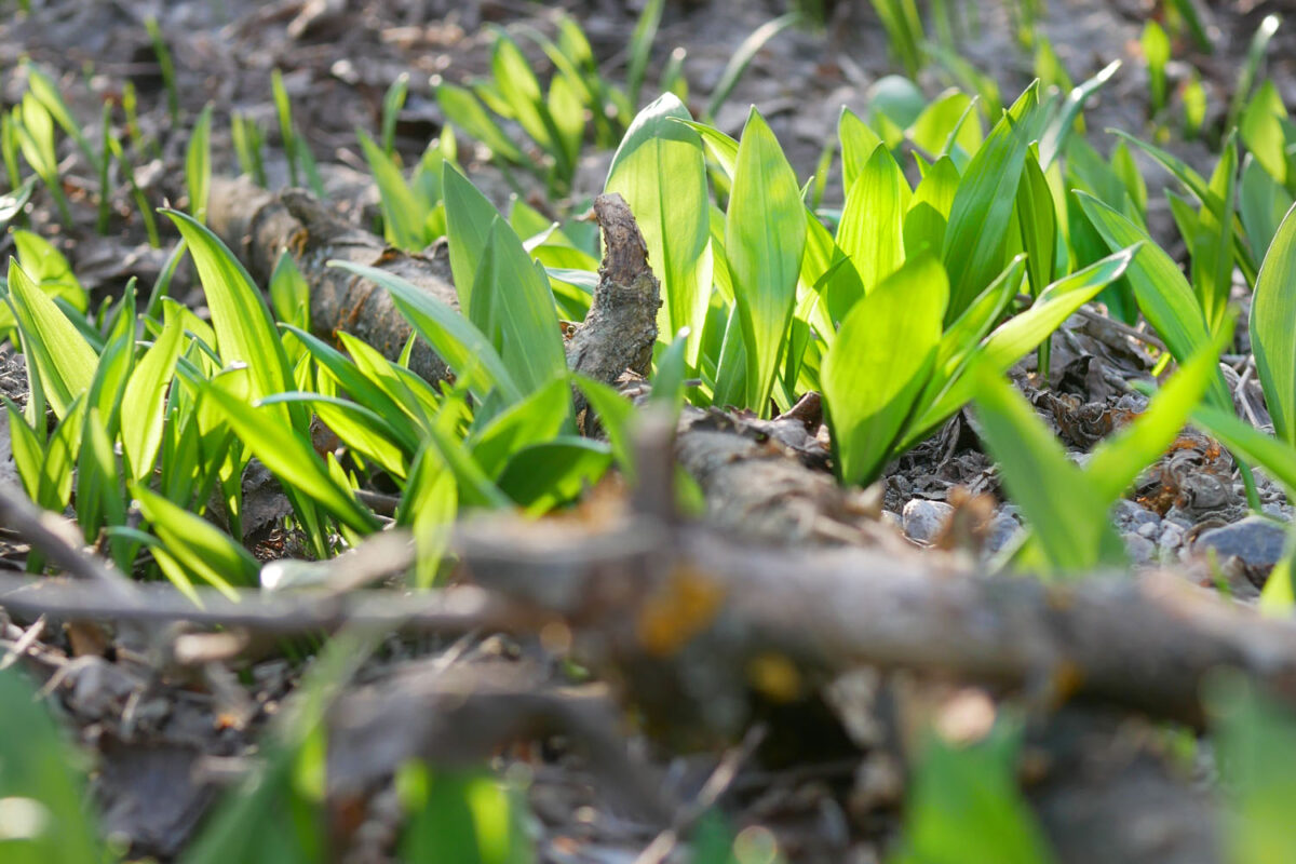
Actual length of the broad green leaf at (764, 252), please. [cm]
14.4 centimetres

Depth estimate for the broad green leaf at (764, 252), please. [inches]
28.8 inches

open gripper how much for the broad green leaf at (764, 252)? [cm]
3.5 centimetres

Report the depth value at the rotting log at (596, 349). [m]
0.746 metres

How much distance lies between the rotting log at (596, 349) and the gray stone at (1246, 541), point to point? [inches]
12.0 inches

